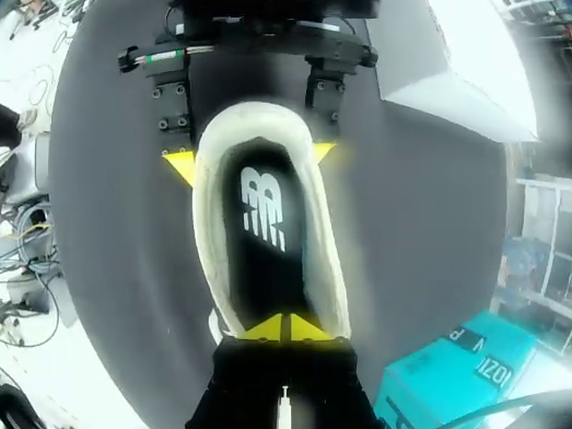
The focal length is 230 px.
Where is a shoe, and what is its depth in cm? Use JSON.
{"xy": [260, 218], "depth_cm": 16.2}
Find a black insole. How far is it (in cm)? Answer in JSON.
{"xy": [264, 195], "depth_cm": 15.7}
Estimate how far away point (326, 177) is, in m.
0.21
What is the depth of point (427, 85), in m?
0.15
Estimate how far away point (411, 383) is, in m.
0.23
